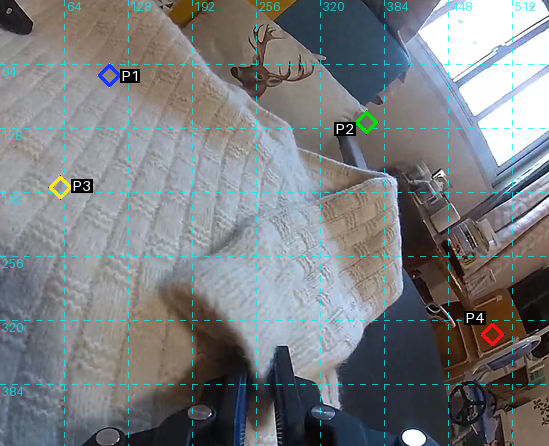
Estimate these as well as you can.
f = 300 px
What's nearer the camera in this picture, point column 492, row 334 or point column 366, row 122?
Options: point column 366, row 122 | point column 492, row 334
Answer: point column 366, row 122
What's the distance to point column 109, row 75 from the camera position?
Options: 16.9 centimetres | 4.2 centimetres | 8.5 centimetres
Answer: 16.9 centimetres
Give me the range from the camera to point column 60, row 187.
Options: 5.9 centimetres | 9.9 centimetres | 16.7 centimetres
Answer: 9.9 centimetres
